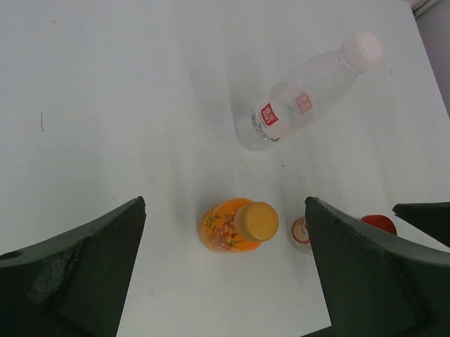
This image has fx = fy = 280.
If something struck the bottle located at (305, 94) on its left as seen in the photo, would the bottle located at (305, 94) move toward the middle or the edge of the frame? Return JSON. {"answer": "the edge"}
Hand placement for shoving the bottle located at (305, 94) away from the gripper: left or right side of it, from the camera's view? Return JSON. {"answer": "left"}
